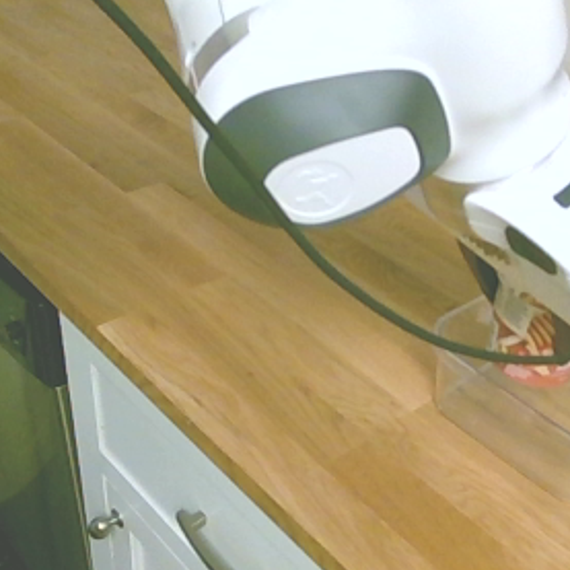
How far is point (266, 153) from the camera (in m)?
0.334
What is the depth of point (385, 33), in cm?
32.1
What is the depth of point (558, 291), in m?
0.450
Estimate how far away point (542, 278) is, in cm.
45.8
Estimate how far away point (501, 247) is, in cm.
47.9
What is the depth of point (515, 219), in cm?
39.6
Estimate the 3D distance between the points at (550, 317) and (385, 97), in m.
0.237
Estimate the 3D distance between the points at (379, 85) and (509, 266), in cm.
19.5
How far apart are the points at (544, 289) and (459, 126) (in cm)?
14.1
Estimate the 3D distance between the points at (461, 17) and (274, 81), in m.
0.078
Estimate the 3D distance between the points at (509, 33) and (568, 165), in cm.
9.2
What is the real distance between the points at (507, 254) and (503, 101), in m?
0.140
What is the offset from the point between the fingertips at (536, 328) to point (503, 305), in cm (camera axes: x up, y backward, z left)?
1.7, -1.2, 2.1
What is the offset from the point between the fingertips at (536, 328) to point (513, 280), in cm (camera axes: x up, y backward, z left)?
3.4, 0.1, 1.7
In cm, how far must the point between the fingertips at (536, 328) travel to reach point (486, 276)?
6.0
